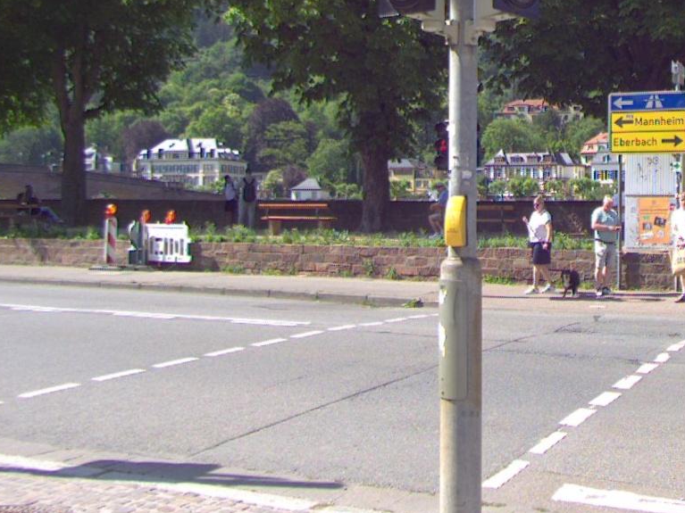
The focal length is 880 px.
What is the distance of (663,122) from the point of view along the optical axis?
15.3 meters

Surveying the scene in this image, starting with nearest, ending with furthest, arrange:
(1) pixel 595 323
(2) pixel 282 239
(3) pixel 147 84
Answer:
(1) pixel 595 323 < (2) pixel 282 239 < (3) pixel 147 84

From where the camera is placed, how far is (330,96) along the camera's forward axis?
2300cm

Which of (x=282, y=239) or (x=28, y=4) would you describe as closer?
(x=282, y=239)

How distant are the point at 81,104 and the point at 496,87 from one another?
16059 millimetres

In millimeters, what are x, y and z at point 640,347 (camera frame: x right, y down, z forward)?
(2978, 895, 8520)

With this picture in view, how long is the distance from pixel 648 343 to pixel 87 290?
10255 mm

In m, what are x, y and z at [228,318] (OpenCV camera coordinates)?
(-1.37, 0.73, 11.57)

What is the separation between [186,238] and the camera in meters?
21.4

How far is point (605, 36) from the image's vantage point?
22.8m

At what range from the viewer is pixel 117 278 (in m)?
18.2

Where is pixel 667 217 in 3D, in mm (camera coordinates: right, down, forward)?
(5488, -607, 14197)

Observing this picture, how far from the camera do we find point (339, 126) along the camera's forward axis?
24.7 m

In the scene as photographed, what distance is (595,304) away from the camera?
13.4 metres

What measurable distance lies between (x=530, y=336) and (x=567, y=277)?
5.65m

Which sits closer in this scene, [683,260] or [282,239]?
[683,260]

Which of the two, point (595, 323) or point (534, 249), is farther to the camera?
point (534, 249)

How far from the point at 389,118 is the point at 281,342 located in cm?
1664

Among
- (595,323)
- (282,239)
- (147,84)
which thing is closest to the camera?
(595,323)

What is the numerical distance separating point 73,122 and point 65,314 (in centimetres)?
1993

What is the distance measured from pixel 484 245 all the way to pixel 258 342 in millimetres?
8705

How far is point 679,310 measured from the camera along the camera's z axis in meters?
12.3

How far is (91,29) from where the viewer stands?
98.9ft
